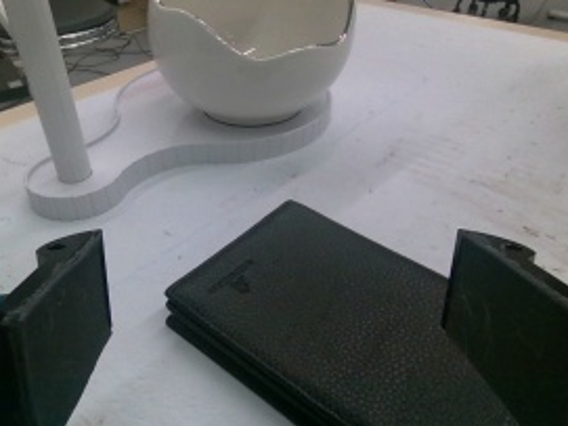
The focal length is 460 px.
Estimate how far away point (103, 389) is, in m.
0.179
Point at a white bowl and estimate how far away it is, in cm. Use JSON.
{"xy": [277, 64], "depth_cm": 26.3}
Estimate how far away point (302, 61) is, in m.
0.268
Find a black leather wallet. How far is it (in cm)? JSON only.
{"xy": [307, 307], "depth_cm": 18.9}
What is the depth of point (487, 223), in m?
0.255
